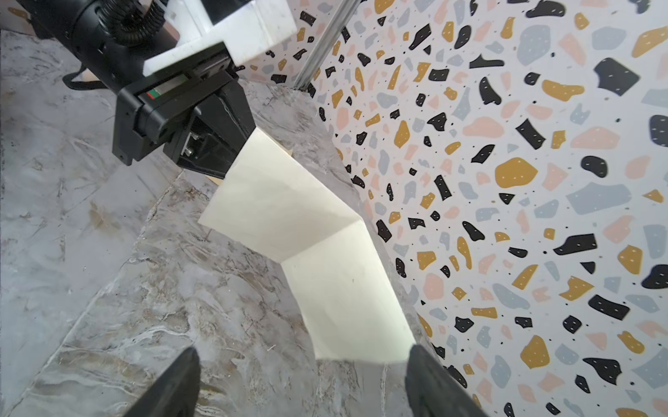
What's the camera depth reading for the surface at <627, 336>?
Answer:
511 millimeters
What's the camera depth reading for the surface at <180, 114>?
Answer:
161 millimeters
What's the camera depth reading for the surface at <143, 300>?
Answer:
379 millimeters
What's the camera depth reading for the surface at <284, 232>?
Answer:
233 millimeters
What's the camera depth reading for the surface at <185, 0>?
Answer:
129 millimeters
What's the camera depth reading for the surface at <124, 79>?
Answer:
168 millimeters
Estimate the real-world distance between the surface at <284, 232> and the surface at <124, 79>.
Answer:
150 millimeters
